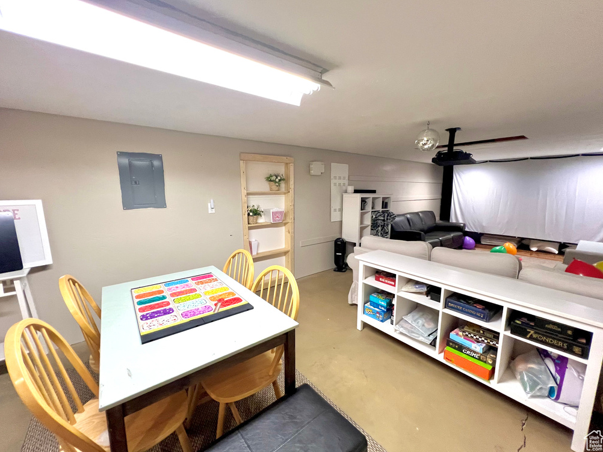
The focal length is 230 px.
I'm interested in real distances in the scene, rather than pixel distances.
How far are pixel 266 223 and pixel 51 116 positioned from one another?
7.51 feet

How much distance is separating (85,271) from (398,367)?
2998mm

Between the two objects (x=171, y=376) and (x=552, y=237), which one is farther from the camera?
(x=552, y=237)

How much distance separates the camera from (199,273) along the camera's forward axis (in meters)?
2.04

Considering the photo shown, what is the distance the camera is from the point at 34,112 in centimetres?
188

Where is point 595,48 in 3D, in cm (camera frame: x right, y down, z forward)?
(144, -87, 111)

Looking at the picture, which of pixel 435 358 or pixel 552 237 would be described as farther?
pixel 552 237

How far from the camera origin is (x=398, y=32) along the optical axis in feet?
3.29

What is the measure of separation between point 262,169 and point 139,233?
170cm

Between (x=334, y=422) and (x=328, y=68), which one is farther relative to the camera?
(x=328, y=68)

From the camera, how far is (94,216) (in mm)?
2172

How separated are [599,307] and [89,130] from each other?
13.1 ft

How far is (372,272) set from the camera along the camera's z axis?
240cm

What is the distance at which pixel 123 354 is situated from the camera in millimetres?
1025

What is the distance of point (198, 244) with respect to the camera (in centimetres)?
277

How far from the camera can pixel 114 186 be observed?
224 cm

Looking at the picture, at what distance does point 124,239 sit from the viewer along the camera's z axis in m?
2.33

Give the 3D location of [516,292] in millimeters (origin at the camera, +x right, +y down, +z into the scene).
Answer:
(1416, 439, 1494)

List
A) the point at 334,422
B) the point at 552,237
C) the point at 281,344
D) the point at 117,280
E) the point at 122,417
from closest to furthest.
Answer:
the point at 122,417 → the point at 334,422 → the point at 281,344 → the point at 117,280 → the point at 552,237

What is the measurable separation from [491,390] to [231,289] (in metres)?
2.06

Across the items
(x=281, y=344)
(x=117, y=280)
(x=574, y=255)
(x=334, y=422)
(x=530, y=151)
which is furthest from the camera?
(x=530, y=151)

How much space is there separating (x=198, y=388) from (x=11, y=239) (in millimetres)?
1853

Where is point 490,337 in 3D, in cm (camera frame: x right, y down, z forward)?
(135, 79, 161)
